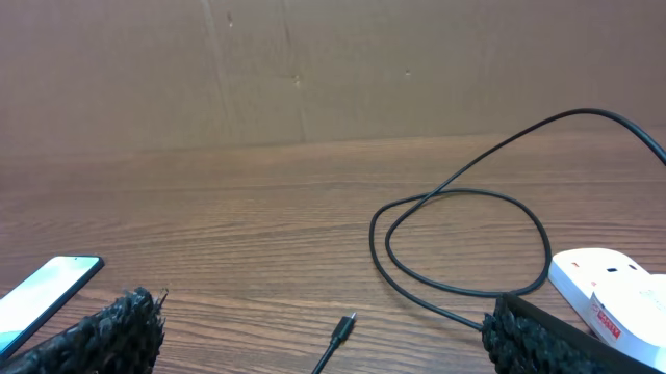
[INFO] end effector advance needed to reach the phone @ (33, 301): 7.7 inches.
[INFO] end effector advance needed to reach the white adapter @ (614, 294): 4.5 inches.
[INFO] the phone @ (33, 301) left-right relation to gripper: Left.
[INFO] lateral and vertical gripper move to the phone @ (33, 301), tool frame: 12.3 inches to the left, 7.3 inches down.
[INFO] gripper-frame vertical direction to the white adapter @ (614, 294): Down.
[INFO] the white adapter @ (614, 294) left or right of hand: Right.
